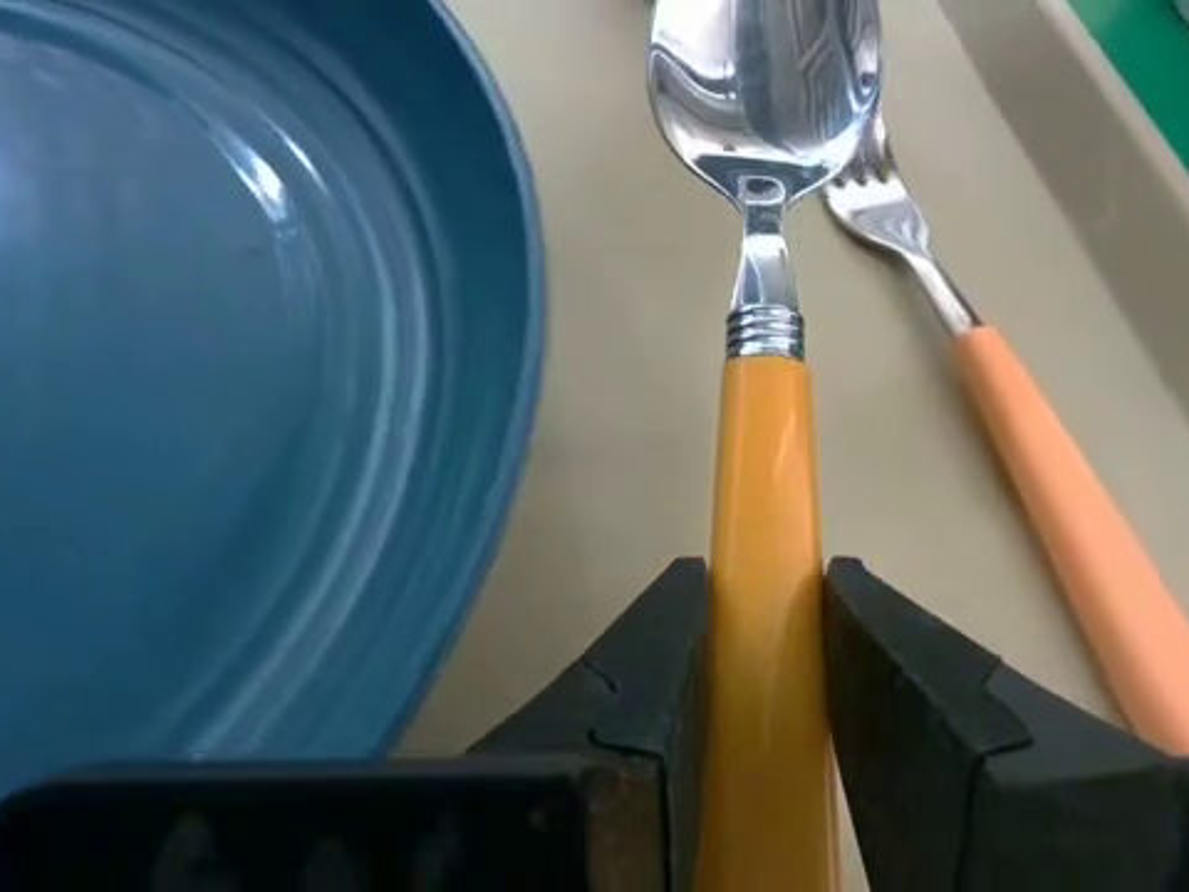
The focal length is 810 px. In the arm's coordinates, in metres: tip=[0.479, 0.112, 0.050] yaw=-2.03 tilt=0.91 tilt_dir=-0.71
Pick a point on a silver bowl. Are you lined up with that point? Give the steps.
Silver bowl: at (764, 73)
Going straight down, the gripper lands at: (765, 593)
Offset right in the picture ~ -0.003 m
Offset up in the picture ~ 0.085 m
Picture right, in the arm's axes = (cos(yaw), sin(yaw)) = (cos(-2.03), sin(-2.03)) = (-0.443, -0.896)
Picture up, in the arm's axes = (-sin(yaw), cos(yaw)) = (0.896, -0.443)
Move = offset right * picture right + offset up * picture up = -0.003 * (-0.443, -0.896) + 0.085 * (0.896, -0.443) = (0.077, -0.035) m
Goal = tip + move = (0.479, 0.112) + (0.077, -0.035) = (0.556, 0.077) m
Length of the move = sqrt(0.077**2 + (-0.035)**2) = 0.085 m
Lined up (within 0.02 m)? 0.085 >= 0.02, so no
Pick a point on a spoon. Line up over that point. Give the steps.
Spoon: at (764, 372)
Going straight down, the gripper lands at: (765, 593)
Offset right in the picture ~ -0.004 m
Offset up in the picture ~ 0.028 m
Picture right, in the arm's axes = (cos(yaw), sin(yaw)) = (cos(-2.03), sin(-2.03)) = (-0.443, -0.896)
Picture up, in the arm's axes = (-sin(yaw), cos(yaw)) = (0.896, -0.443)
Move = offset right * picture right + offset up * picture up = -0.004 * (-0.443, -0.896) + 0.028 * (0.896, -0.443) = (0.027, -0.009) m
Goal = tip + move = (0.479, 0.112) + (0.027, -0.009) = (0.506, 0.103) m
Length of the move = sqrt(0.027**2 + (-0.009)**2) = 0.028 m
Already lined up (within 0.02 m)? 0.028 >= 0.02, so no
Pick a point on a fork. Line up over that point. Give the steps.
Fork: at (1056, 506)
Going straight down, the gripper lands at: (765, 593)
Offset right in the picture ~ 0.072 m
Offset up in the picture ~ 0.032 m
Picture right, in the arm's axes = (cos(yaw), sin(yaw)) = (cos(-2.03), sin(-2.03)) = (-0.443, -0.896)
Picture up, in the arm's axes = (-sin(yaw), cos(yaw)) = (0.896, -0.443)
Move = offset right * picture right + offset up * picture up = 0.072 * (-0.443, -0.896) + 0.032 * (0.896, -0.443) = (-0.003, -0.079) m
Goal = tip + move = (0.479, 0.112) + (-0.003, -0.079) = (0.476, 0.033) m
Length of the move = sqrt((-0.003)**2 + (-0.079)**2) = 0.079 m
Already lined up (within 0.02 m)? 0.079 >= 0.02, so no
